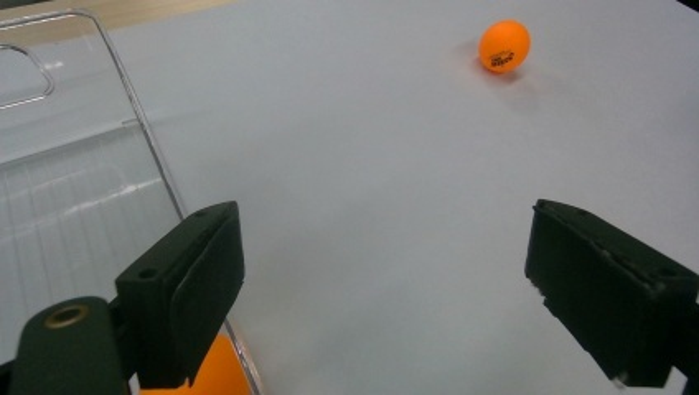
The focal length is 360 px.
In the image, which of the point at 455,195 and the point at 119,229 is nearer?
the point at 119,229

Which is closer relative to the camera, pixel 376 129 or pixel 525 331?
pixel 525 331

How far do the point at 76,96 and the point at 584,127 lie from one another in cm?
37.9

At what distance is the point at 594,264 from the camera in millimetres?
63

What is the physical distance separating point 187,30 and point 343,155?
0.179 m

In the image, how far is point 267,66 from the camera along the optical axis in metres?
0.284

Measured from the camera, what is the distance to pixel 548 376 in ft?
0.594

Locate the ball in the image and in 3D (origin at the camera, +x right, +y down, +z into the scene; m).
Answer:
(503, 46), at (0.122, -0.120, 0.282)

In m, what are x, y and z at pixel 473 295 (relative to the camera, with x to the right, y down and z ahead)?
(0.070, 0.055, 0.200)

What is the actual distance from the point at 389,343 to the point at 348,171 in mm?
109

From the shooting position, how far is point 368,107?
27.1 cm

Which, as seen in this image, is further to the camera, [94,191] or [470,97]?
[470,97]

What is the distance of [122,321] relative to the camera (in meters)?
0.065

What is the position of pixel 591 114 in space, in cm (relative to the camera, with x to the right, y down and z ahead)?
(19.9, -6.9, 29.3)

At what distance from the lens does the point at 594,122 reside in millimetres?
288

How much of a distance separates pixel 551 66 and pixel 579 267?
0.321m

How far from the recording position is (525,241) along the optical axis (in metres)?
0.222

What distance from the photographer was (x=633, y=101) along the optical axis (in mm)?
307
